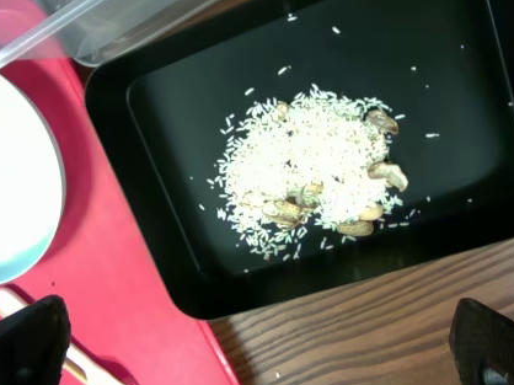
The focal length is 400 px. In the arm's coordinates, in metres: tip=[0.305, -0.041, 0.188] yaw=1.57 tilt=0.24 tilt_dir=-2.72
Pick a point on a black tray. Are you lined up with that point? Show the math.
Black tray: at (439, 11)
Where the gripper would land: (288, 163)
Gap right in the picture ≈ 0.093 m
Gap up in the picture ≈ 0.100 m
Picture right, in the arm's axes = (cos(yaw), sin(yaw)) = (cos(1.57), sin(1.57)) = (0.001, 1.000)
Picture up, in the arm's axes = (-sin(yaw), cos(yaw)) = (-1.000, 0.001)
Move = gap right · picture right + gap up · picture up = 0.093 · (0.001, 1.000) + 0.100 · (-1.000, 0.001) = (-0.100, 0.093) m
New position = tip + move = (0.305, -0.041) + (-0.100, 0.093) = (0.205, 0.052) m
Distance to move = √((-0.100)² + 0.093²) = 0.137 m
Lined up (within 0.02 m)? 0.137 ≥ 0.02, so no
